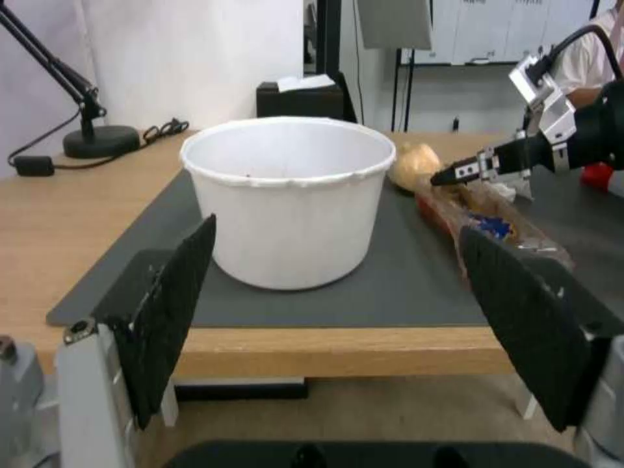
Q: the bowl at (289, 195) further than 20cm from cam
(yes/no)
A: Yes.
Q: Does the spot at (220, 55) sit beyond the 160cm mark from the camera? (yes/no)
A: No.
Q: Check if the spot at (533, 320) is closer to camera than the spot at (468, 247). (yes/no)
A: Yes.
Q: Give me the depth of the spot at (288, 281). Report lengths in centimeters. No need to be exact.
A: Its depth is about 31cm.
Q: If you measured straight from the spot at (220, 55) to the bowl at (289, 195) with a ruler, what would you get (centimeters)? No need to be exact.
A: Somewhere around 67cm.
